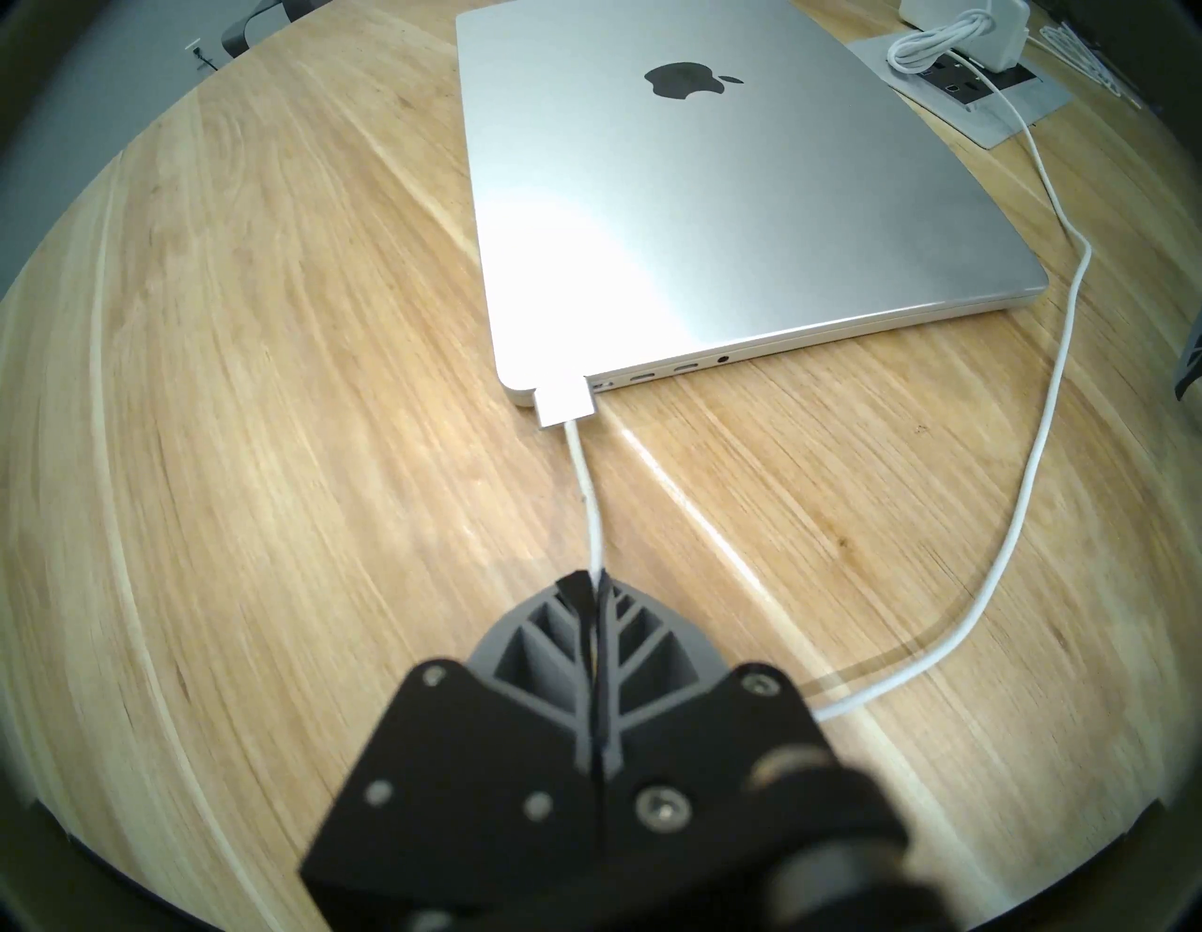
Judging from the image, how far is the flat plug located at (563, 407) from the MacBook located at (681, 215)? Estimated: 9.0 centimetres.
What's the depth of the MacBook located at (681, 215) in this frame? That's 16.5 centimetres.
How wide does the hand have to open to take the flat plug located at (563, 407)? Probably around 1.8 centimetres.
